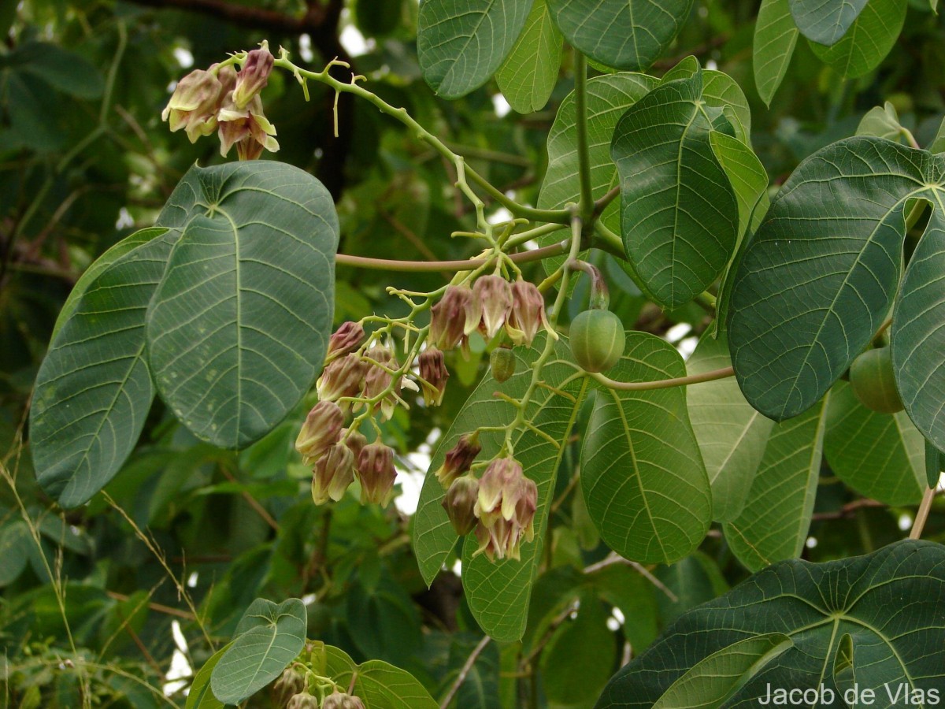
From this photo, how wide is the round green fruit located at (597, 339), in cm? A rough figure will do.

roughly 2 centimeters

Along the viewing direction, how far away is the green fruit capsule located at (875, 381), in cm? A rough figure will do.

51 centimeters.

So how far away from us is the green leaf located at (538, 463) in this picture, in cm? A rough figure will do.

The camera is 54 centimeters from the green leaf located at (538, 463).

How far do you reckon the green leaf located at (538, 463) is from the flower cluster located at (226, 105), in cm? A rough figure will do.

About 16 centimeters, straight-line.

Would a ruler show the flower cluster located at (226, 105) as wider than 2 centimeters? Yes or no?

yes

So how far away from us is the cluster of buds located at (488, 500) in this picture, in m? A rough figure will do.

Roughly 0.46 meters from the viewpoint.

